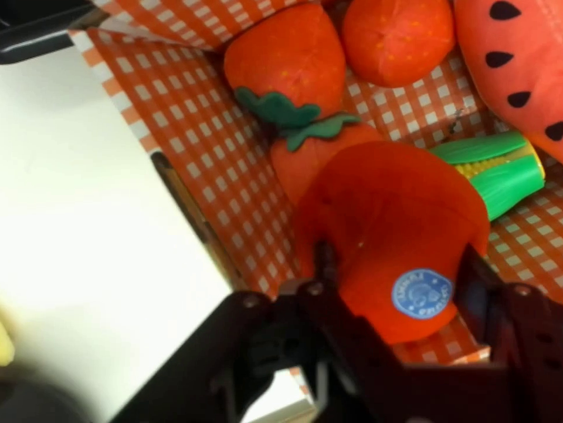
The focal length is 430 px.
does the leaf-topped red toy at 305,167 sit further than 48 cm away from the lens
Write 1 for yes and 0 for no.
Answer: 0
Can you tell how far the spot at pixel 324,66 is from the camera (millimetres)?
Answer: Roughly 193 mm from the viewpoint.
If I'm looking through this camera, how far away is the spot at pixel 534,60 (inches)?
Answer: Around 6.8 in.
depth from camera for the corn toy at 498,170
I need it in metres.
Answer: It's 0.200 m away.
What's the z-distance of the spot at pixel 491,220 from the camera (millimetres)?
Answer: It's 208 mm away.
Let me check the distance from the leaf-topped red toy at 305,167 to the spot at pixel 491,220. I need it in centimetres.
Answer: Roughly 9.7 cm.
